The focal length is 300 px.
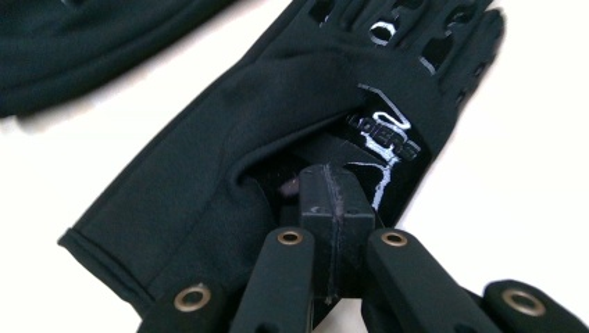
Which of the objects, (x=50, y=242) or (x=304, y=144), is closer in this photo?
(x=304, y=144)

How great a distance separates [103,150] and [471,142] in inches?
6.96

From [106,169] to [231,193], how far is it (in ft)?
0.28

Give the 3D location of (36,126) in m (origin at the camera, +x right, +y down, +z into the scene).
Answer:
(-0.135, -0.021, 0.157)

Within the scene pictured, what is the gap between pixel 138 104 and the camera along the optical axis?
6.25 inches

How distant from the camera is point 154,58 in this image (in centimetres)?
16.9

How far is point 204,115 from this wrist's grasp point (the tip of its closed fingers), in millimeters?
54

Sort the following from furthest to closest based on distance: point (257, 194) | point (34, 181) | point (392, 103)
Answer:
point (34, 181) > point (392, 103) > point (257, 194)

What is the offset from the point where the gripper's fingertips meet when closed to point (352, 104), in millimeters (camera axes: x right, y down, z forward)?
(14, -33, 6)

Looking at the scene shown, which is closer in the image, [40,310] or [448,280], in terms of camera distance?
[448,280]

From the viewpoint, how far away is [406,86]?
4.85 inches

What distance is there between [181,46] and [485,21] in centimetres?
16.2

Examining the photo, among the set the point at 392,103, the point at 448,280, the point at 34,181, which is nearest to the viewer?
the point at 448,280

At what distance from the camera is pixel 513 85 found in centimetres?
14.4

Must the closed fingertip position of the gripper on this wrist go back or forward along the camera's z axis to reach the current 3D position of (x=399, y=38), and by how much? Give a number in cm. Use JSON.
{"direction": "forward", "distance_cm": 3.0}

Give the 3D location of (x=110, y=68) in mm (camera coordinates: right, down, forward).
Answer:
(-100, -54, 163)

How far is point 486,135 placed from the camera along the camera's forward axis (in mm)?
137

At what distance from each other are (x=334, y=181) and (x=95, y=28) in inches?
6.58

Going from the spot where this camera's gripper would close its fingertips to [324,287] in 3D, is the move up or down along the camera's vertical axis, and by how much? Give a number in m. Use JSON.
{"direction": "down", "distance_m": 0.023}

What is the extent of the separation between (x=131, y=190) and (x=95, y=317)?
0.06m

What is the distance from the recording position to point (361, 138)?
0.11m

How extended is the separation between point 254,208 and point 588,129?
0.507 feet

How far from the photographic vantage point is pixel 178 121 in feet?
0.40

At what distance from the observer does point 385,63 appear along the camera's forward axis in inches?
5.23

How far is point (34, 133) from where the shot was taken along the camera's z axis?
0.15 meters

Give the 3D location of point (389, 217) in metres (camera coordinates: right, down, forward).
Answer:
(0.032, 0.017, 0.100)
